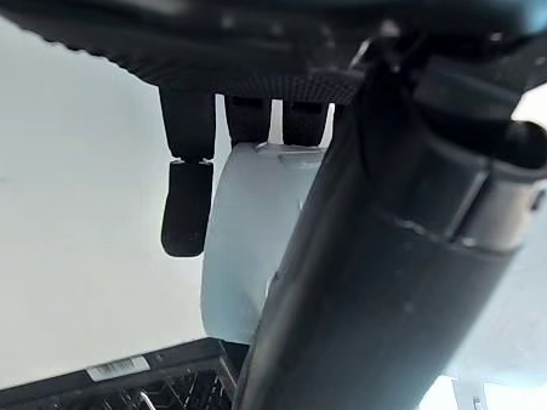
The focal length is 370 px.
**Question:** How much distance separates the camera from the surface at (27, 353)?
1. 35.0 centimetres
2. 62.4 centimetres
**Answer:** 1

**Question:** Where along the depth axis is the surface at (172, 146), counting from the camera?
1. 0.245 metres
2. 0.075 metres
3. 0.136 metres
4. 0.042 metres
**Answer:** 3

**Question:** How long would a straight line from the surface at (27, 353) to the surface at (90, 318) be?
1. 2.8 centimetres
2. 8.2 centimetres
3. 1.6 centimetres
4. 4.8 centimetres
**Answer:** 2

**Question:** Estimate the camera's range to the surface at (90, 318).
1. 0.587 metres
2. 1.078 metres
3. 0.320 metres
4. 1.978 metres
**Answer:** 3

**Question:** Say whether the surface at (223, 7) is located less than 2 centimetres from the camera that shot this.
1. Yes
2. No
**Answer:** 2

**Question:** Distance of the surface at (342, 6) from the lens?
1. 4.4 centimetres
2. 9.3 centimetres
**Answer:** 1

